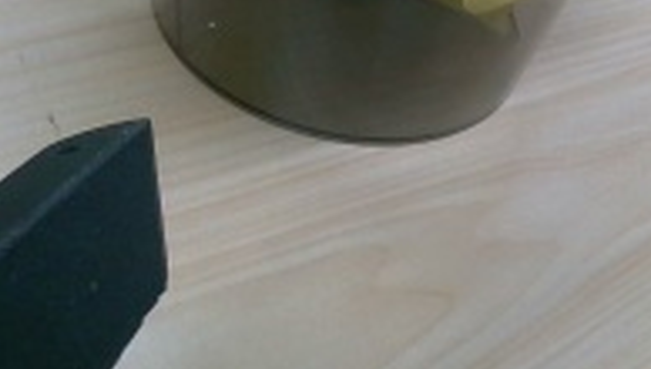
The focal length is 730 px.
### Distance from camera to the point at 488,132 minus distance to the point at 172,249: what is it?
1.8 inches

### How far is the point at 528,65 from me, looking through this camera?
10.9 inches

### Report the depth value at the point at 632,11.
12.4 inches

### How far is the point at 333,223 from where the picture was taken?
8.6 inches

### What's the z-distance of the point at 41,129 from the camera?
8.7 inches

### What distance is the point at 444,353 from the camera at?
7.8 inches

